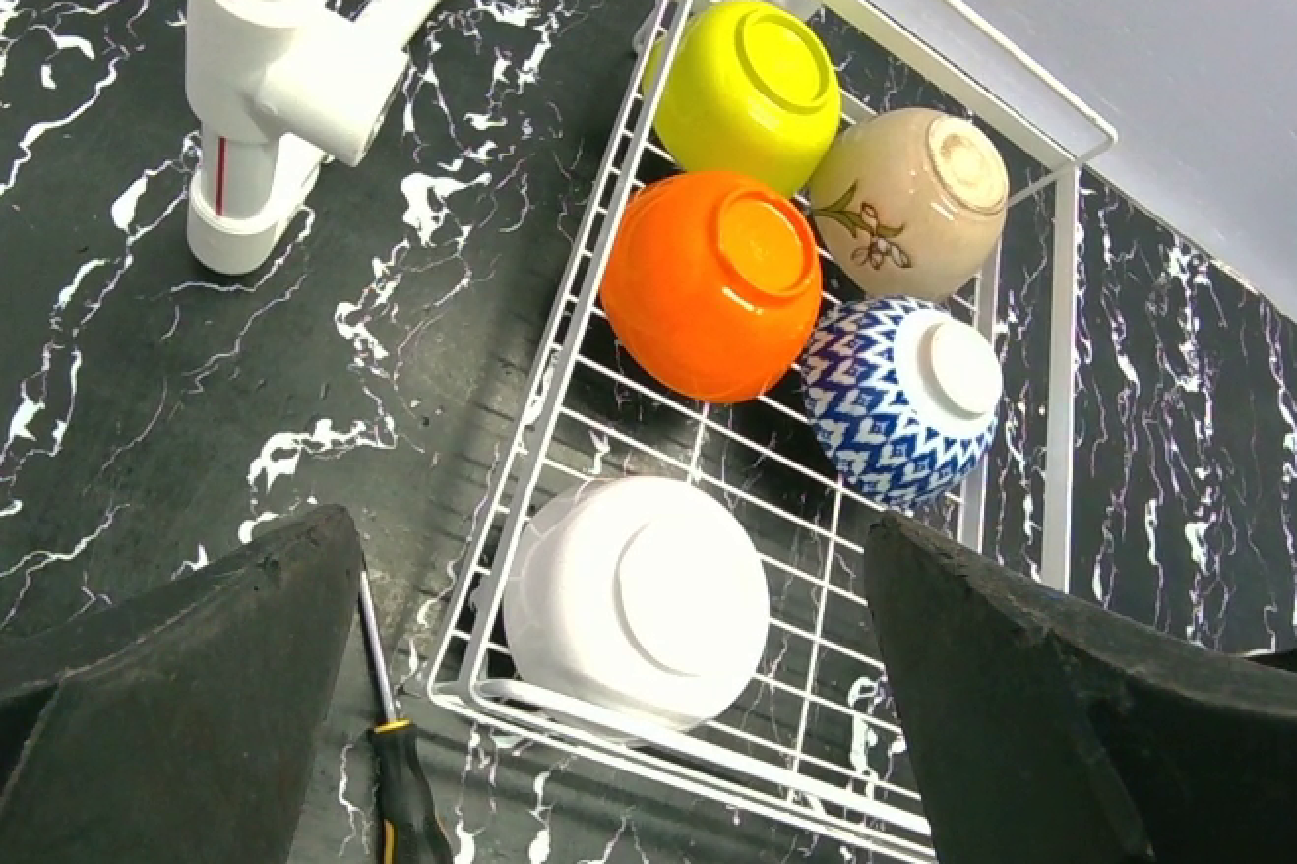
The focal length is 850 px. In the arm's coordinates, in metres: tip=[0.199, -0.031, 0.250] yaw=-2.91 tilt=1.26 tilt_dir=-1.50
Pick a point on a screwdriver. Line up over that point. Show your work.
Screwdriver: at (414, 837)
Going straight down, the gripper lands at: (353, 642)
Offset right in the picture: about 0.026 m
Offset up in the picture: about -0.073 m
Picture right, in the arm's axes = (cos(yaw), sin(yaw)) = (cos(-2.91), sin(-2.91)) = (-0.973, -0.230)
Picture up, in the arm's axes = (-sin(yaw), cos(yaw)) = (0.230, -0.973)
Move = offset right * picture right + offset up * picture up = 0.026 * (-0.973, -0.230) + (-0.073) * (0.230, -0.973) = (-0.042, 0.065) m
New position = tip + move = (0.199, -0.031) + (-0.042, 0.065) = (0.157, 0.034) m
Length of the move = sqrt((-0.042)^2 + 0.065^2) = 0.077 m
Already lined up (within 0.02 m)? 0.077 >= 0.02, so no
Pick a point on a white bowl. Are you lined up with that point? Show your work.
White bowl: at (634, 591)
Going straight down, the gripper lands at: (353, 642)
Offset right in the picture: about 0.078 m
Offset up in the picture: about 0.013 m
Picture right, in the arm's axes = (cos(yaw), sin(yaw)) = (cos(-2.91), sin(-2.91)) = (-0.973, -0.230)
Picture up, in the arm's axes = (-sin(yaw), cos(yaw)) = (0.230, -0.973)
Move = offset right * picture right + offset up * picture up = 0.078 * (-0.973, -0.230) + 0.013 * (0.230, -0.973) = (-0.073, -0.031) m
New position = tip + move = (0.199, -0.031) + (-0.073, -0.031) = (0.126, -0.062) m
Length of the move = sqrt((-0.073)^2 + (-0.031)^2) = 0.079 m
Lined up (within 0.02 m)? 0.079 >= 0.02, so no
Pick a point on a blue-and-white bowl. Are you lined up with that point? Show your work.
Blue-and-white bowl: at (900, 369)
Going straight down, the gripper lands at: (353, 642)
Offset right in the picture: about 0.226 m
Offset up in the picture: about 0.132 m
Picture right, in the arm's axes = (cos(yaw), sin(yaw)) = (cos(-2.91), sin(-2.91)) = (-0.973, -0.230)
Picture up, in the arm's axes = (-sin(yaw), cos(yaw)) = (0.230, -0.973)
Move = offset right * picture right + offset up * picture up = 0.226 * (-0.973, -0.230) + 0.132 * (0.230, -0.973) = (-0.190, -0.180) m
New position = tip + move = (0.199, -0.031) + (-0.190, -0.180) = (0.009, -0.211) m
Length of the move = sqrt((-0.190)^2 + (-0.180)^2) = 0.262 m
Lined up (within 0.02 m)? 0.262 >= 0.02, so no
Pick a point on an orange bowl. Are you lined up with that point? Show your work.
Orange bowl: at (709, 272)
Going straight down, the gripper lands at: (353, 642)
Offset right in the picture: about 0.115 m
Offset up in the picture: about 0.152 m
Picture right, in the arm's axes = (cos(yaw), sin(yaw)) = (cos(-2.91), sin(-2.91)) = (-0.973, -0.230)
Picture up, in the arm's axes = (-sin(yaw), cos(yaw)) = (0.230, -0.973)
Move = offset right * picture right + offset up * picture up = 0.115 * (-0.973, -0.230) + 0.152 * (0.230, -0.973) = (-0.077, -0.174) m
New position = tip + move = (0.199, -0.031) + (-0.077, -0.174) = (0.122, -0.205) m
Length of the move = sqrt((-0.077)^2 + (-0.174)^2) = 0.190 m
Lined up (within 0.02 m)? 0.190 >= 0.02, so no
